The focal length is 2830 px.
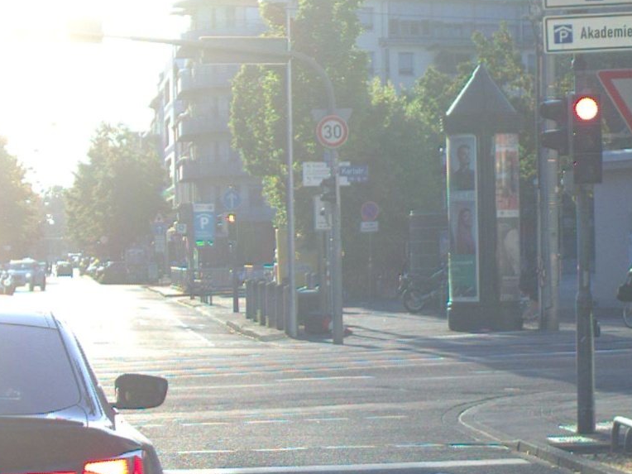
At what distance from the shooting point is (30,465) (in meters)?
8.42

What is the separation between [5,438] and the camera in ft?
27.6

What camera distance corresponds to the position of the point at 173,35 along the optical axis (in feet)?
171

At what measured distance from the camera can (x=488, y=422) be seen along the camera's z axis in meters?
28.1

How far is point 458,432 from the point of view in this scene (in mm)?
26722

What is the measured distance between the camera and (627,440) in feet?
79.7

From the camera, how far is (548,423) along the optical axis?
27.4 m

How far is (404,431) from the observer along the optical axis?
2664cm
